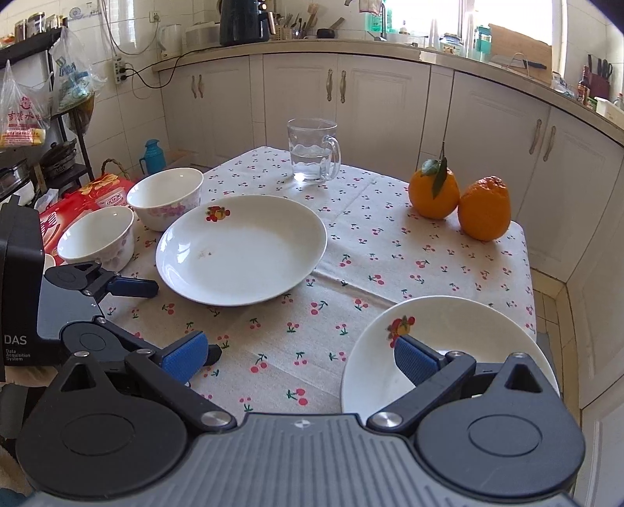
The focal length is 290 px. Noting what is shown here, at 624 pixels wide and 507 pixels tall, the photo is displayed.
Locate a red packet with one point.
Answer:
(98, 195)

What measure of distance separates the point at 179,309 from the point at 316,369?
141mm

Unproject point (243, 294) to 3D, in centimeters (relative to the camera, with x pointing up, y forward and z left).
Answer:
(-2.5, 27.8, 5.7)

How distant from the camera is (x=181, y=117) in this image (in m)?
1.535

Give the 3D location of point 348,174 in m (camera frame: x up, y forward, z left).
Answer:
(0.165, 0.491, -0.082)

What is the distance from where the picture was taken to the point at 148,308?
10.26 inches

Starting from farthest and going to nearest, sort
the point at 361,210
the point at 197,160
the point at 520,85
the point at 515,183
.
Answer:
the point at 197,160
the point at 515,183
the point at 520,85
the point at 361,210

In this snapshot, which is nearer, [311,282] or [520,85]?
[311,282]

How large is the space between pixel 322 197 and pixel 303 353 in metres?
0.265

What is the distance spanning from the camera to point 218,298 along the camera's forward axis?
0.264 m

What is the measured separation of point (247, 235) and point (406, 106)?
3.049 feet

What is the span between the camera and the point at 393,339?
21.5 cm

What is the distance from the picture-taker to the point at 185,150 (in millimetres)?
1701

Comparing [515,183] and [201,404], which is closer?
[201,404]

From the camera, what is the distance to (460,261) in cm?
32.5

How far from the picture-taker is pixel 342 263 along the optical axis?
0.316m

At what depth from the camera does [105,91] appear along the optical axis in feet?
3.754

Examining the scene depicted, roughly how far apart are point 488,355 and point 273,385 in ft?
0.609
